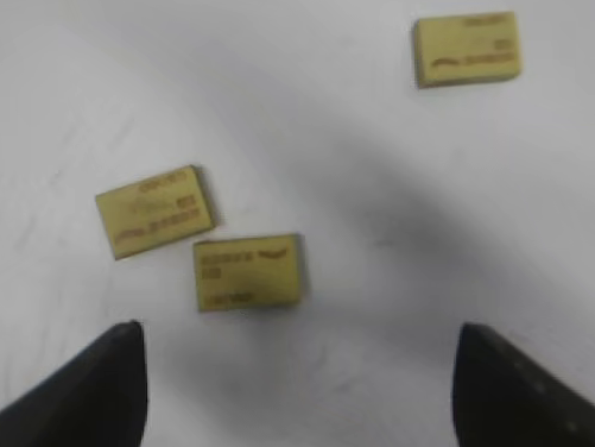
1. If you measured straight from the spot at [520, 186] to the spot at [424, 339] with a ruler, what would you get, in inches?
2.3 inches.
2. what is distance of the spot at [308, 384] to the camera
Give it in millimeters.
187 millimeters.
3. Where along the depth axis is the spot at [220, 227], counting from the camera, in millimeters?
186 millimeters.
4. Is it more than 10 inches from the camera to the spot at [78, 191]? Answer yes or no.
No.
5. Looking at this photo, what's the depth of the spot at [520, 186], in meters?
0.191 meters.
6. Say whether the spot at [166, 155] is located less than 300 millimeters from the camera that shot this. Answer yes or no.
Yes.
